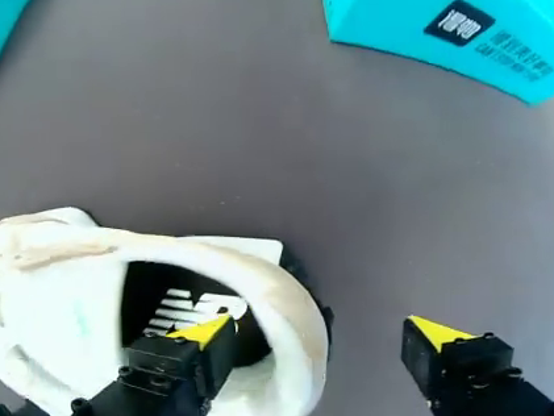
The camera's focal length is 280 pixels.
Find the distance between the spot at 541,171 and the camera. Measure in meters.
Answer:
0.262 m
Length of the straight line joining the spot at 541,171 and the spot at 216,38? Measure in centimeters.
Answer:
44.7 cm
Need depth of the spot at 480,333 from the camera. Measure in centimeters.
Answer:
21.2 cm
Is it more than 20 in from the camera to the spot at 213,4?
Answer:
No
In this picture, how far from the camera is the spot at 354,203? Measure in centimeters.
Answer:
20.6 cm
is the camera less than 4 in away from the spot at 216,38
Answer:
No
